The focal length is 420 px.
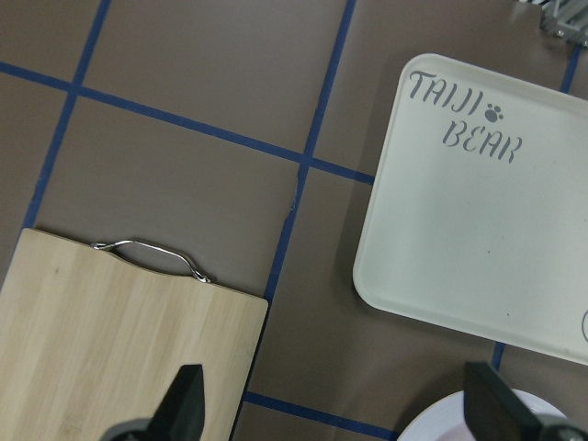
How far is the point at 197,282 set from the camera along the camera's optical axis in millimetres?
415

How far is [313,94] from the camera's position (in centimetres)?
44.6

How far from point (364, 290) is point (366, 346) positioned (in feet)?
0.18

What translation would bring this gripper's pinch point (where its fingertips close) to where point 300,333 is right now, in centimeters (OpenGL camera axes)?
(-0.9, -5.5, -26.1)

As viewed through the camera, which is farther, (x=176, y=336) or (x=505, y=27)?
(x=505, y=27)

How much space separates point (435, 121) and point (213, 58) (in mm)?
242

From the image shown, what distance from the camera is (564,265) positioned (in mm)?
440

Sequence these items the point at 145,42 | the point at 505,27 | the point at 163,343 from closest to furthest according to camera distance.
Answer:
the point at 163,343, the point at 145,42, the point at 505,27

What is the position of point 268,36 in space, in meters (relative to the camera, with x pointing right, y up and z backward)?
(-0.031, 0.194, -0.449)

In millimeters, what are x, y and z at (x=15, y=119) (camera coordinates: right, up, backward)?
(-283, 100, -423)

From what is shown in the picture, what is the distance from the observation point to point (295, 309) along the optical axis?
0.42m

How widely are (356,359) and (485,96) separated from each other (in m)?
0.31

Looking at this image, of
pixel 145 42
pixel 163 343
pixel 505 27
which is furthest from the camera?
pixel 505 27

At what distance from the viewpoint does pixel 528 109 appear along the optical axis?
0.46m

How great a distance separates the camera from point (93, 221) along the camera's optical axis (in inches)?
16.51

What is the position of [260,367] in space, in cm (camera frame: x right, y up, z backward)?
(-3.7, -14.5, -41.7)

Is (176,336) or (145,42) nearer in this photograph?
(176,336)

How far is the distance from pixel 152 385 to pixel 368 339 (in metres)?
0.21

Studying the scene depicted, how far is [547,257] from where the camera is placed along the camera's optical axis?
1.442 ft

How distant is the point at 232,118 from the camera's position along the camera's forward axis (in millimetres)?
438

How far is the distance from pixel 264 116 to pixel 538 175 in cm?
29.5

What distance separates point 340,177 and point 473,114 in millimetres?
158

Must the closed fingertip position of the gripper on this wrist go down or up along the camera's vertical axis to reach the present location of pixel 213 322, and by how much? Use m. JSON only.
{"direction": "down", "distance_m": 0.041}

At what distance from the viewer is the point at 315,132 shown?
44.2 centimetres

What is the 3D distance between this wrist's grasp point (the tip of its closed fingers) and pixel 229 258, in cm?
27.7

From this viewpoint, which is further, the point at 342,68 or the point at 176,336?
the point at 342,68

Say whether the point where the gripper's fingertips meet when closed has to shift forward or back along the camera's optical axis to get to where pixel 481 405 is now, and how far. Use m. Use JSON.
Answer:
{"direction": "back", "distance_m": 0.030}
